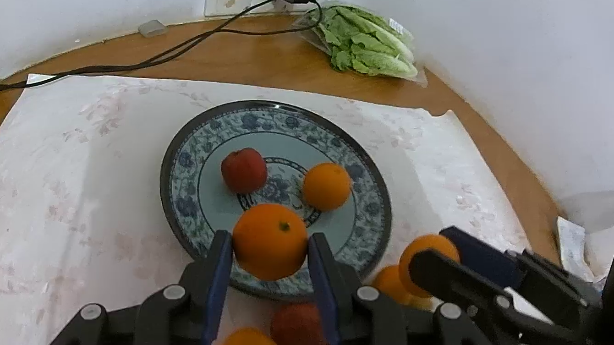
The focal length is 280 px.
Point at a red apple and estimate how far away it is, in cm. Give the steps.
Position in the image: (243, 169)
Edge pixels: (234, 151), (255, 192)
Apparent span = sqrt((255 - 234)^2 + (192 - 151)^2) = 46 px
Real span: about 3.1 cm
Depth = focal length * real span / apparent span = 280 * 3.1 / 46 = 18.9 cm
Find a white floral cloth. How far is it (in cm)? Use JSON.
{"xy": [50, 184], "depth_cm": 16.6}
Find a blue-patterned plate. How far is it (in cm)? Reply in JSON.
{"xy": [279, 116], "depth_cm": 25.6}
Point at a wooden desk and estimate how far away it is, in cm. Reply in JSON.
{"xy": [261, 61], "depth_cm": 35.3}
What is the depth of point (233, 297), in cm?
15.7
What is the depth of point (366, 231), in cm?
20.1
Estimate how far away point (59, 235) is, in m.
0.147
